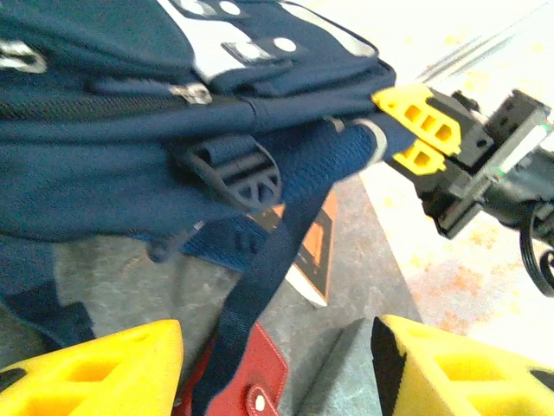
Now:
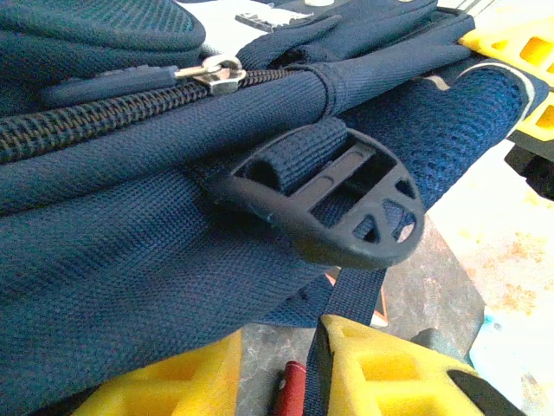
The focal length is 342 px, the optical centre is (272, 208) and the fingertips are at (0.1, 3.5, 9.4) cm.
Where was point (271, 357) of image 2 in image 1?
[221, 297]
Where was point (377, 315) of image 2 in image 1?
[319, 295]
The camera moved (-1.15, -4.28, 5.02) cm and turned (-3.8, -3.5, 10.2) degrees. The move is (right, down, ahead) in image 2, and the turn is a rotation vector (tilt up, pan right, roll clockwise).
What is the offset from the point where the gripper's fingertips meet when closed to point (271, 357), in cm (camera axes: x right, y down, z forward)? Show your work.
Same point in image 1: (221, 297)
Lens distortion: small
With the camera's turn undone = (221, 297) rotated by (3.8, 3.5, -10.2) degrees = (257, 278)
Parallax in y = 278 − 357 = -79 px
Pixels from centre = 278 − 208 = 70 px
Depth = (focal length × move down − pixels from centre × move ahead) ÷ parallax = (342 × (-4.28) − 70 × 5.02) ÷ (-79) = (-1463.76 − 351.4) ÷ (-79) = -1815.16 ÷ (-79) = 23.0 cm
Right of the camera = (x − centre x) × depth ÷ focal length = (271 − 272) × 23.0 ÷ 342 = -0.1 cm
Down from the camera = (y − centre y) × depth ÷ focal length = (357 − 208) × 23.0 ÷ 342 = 10.0 cm
Offset = (right, down, depth) − fingertips = (-0.1, 10.0, 23.0) − (0.1, 3.5, 9.4) = (-0.2, 6.5, 13.6) cm
Would the fingertips close on that exact spot? no
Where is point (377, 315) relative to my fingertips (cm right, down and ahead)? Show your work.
Same point in image 1: (319, 295)
Lens distortion: small
With the camera's turn undone = (319, 295) rotated by (3.8, 3.5, -10.2) degrees = (352, 261)
Parallax in y = 261 − 315 = -54 px
Pixels from centre = 261 − 208 = 53 px
Depth = (focal length × move down − pixels from centre × move ahead) ÷ parallax = (342 × (-4.28) − 53 × 5.02) ÷ (-54) = (-1463.76 − 266.06) ÷ (-54) = -1729.82 ÷ (-54) = 32.0 cm
Right of the camera = (x − centre x) × depth ÷ focal length = (377 − 272) × 32.0 ÷ 342 = 9.8 cm
Down from the camera = (y − centre y) × depth ÷ focal length = (315 − 208) × 32.0 ÷ 342 = 10.0 cm
Offset = (right, down, depth) − fingertips = (9.8, 10.0, 32.0) − (0.1, 3.5, 9.4) = (9.7, 6.5, 22.6) cm
Would the fingertips close on that exact spot? no
